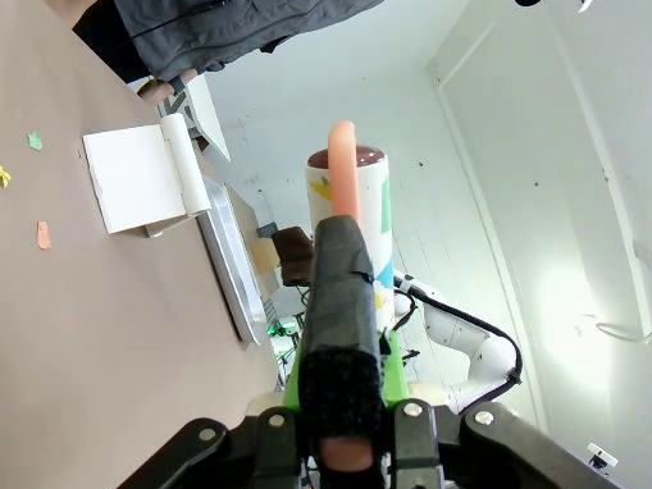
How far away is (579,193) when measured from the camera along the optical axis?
255.6cm

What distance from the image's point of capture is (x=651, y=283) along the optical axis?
2.043 metres

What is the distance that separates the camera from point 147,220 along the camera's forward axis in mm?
432

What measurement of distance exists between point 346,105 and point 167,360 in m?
4.160

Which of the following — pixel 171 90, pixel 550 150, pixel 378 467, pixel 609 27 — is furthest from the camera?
pixel 550 150

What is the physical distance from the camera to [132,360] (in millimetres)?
372

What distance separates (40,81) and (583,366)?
3.587 m

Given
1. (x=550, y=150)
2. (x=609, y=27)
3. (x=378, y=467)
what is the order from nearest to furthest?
(x=378, y=467) < (x=609, y=27) < (x=550, y=150)

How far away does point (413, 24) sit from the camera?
131.34 inches

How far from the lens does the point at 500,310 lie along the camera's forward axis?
416.9 centimetres

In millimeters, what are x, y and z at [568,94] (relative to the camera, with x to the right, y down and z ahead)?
(1404, -868, 2334)

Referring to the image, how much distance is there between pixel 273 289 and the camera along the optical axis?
299.3 centimetres

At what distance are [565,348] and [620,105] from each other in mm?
2065

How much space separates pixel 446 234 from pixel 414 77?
1587 mm

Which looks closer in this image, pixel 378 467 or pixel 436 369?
pixel 378 467

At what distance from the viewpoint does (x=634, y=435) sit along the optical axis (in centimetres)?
241.8

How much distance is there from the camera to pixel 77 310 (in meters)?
0.304

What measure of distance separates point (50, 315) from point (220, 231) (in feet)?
2.582

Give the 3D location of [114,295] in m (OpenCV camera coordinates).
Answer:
(-0.187, 0.045, 0.378)

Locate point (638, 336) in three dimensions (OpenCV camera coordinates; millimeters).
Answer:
(1835, 535, 2251)

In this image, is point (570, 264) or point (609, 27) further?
point (570, 264)

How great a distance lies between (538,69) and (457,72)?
4.219ft

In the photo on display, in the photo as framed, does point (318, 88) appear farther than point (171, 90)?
Yes
